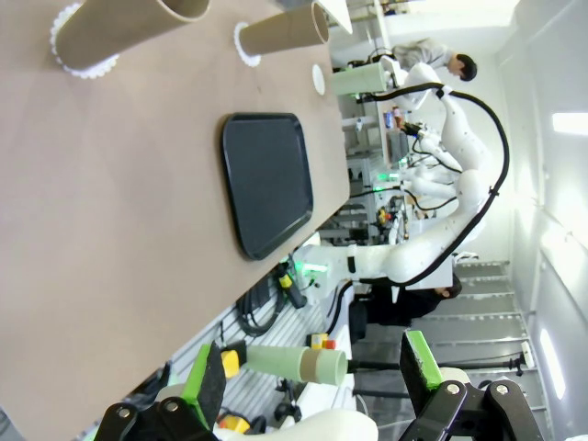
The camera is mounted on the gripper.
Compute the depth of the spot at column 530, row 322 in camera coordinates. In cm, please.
356.0 cm

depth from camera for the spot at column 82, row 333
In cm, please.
29.0 cm

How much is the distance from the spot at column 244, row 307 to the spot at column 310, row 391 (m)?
0.432 m

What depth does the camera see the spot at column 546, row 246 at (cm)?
326.6 cm

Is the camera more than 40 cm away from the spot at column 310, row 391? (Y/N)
Y

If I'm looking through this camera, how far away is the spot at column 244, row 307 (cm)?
81.0 cm

